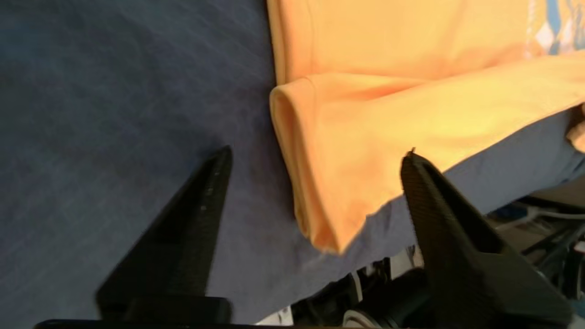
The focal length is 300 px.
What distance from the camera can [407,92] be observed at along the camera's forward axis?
0.541 feet

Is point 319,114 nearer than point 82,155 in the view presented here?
No

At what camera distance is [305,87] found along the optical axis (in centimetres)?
12.6

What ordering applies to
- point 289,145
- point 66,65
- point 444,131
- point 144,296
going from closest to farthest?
point 144,296 → point 66,65 → point 289,145 → point 444,131

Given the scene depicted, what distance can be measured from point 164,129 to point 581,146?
45.3 cm

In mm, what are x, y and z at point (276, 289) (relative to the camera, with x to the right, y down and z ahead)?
(-8, 72, 176)

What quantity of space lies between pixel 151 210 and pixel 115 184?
0.055ft

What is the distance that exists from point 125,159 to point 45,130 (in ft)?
0.082

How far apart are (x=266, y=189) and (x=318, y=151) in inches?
1.23

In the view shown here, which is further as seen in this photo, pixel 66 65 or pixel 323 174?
pixel 323 174

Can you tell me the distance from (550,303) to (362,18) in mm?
136

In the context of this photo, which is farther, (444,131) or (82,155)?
(444,131)

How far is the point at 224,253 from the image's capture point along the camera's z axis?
142 mm

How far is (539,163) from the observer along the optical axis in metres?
0.329

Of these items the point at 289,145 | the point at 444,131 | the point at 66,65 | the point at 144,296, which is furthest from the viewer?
the point at 444,131

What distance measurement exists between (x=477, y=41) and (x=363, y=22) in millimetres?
117

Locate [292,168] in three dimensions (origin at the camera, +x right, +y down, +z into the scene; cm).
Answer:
(0.1, 0.0, 13.4)

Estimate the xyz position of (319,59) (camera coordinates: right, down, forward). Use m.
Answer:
(0.014, -0.052, 0.141)

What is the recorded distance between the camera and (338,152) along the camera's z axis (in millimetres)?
142

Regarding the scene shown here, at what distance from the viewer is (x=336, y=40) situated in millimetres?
144

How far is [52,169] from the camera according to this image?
0.332 feet

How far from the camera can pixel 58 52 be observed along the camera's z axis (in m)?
0.095

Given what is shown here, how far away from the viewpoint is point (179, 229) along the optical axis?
0.271ft
